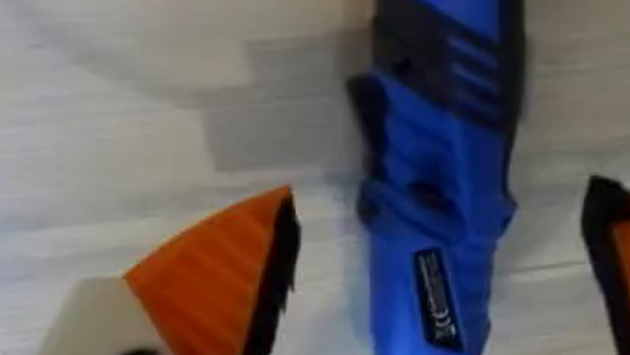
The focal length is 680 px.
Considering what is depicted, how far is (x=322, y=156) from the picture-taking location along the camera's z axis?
0.253 meters

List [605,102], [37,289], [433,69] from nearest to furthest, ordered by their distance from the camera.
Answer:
[433,69], [605,102], [37,289]

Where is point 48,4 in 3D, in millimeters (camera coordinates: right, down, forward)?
(-78, -51, 220)

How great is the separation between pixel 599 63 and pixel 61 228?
205 mm

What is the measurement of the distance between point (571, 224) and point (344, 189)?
10.0 cm

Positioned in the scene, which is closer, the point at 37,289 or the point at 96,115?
the point at 96,115

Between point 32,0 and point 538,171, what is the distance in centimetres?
18.2

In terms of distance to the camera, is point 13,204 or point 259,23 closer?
point 259,23

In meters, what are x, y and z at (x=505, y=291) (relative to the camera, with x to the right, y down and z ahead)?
(0.085, 0.051, 0.294)

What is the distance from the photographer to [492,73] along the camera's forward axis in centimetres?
19.7

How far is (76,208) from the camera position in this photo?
260 millimetres

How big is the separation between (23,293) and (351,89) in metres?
0.152

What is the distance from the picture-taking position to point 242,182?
0.844 ft

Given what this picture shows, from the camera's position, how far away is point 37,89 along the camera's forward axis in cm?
23.5

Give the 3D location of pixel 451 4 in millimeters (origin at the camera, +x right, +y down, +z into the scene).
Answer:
(38, -48, 187)

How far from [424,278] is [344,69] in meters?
0.077

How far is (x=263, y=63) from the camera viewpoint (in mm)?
233

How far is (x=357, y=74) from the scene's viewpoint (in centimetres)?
23.4

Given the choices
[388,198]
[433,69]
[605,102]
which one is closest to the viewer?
[433,69]

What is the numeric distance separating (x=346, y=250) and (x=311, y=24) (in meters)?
0.096

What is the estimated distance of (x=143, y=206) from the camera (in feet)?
0.856

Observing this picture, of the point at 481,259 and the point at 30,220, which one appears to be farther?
the point at 30,220

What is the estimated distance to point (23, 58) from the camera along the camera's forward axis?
0.752 ft
